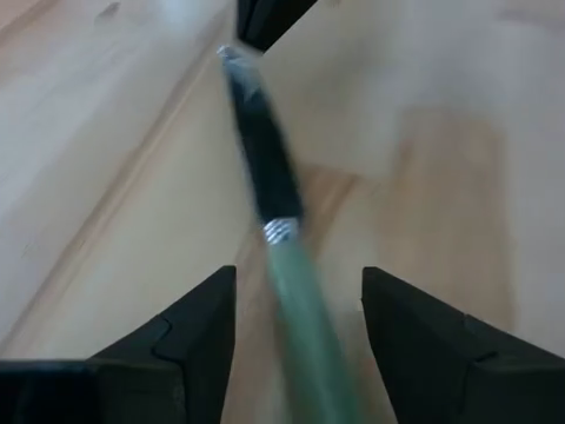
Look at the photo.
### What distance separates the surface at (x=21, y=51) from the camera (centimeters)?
Estimated at 19.4 centimeters.

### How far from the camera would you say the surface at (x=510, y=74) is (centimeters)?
About 19.1 centimeters.

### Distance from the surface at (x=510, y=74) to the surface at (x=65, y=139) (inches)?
I get 8.3 inches.

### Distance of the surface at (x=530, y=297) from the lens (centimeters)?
Depth: 12.3 centimeters.

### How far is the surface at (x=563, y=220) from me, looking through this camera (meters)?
Its depth is about 0.141 meters.

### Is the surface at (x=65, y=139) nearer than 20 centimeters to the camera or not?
yes

